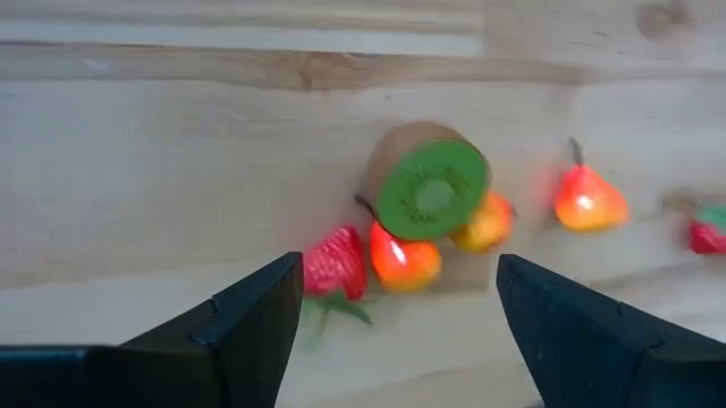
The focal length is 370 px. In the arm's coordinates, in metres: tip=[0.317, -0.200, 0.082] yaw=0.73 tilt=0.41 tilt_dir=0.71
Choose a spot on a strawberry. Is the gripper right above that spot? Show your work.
Strawberry: at (335, 263)
Where the gripper would land: (328, 201)
Error right in the picture ~ -0.005 m
Error up in the picture ~ -0.018 m
Picture right, in the arm's axes = (cos(yaw), sin(yaw)) = (cos(0.73), sin(0.73)) = (0.745, 0.667)
Picture up, in the arm's axes = (-sin(yaw), cos(yaw)) = (-0.667, 0.745)
Move = error right * picture right + error up * picture up = -0.005 * (0.745, 0.667) + (-0.018) * (-0.667, 0.745) = (0.008, -0.017) m
Target = tip + move = (0.317, -0.200) + (0.008, -0.017) = (0.325, -0.217) m
Distance to move = sqrt(0.008**2 + (-0.017)**2) = 0.019 m
Lined up (within 0.02 m)? 0.019 < 0.02, so yes
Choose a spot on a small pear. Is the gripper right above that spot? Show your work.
Small pear: at (585, 201)
Where the gripper would land: (328, 201)
Error right in the picture ~ 0.129 m
Error up in the picture ~ -0.008 m
Picture right, in the arm's axes = (cos(yaw), sin(yaw)) = (cos(0.73), sin(0.73)) = (0.745, 0.667)
Picture up, in the arm's axes = (-sin(yaw), cos(yaw)) = (-0.667, 0.745)
Move = error right * picture right + error up * picture up = 0.129 * (0.745, 0.667) + (-0.008) * (-0.667, 0.745) = (0.101, 0.080) m
Target = tip + move = (0.317, -0.200) + (0.101, 0.080) = (0.418, -0.120) m
Distance to move = sqrt(0.101**2 + 0.080**2) = 0.129 m
Lined up (within 0.02 m)? 0.129 >= 0.02, so no
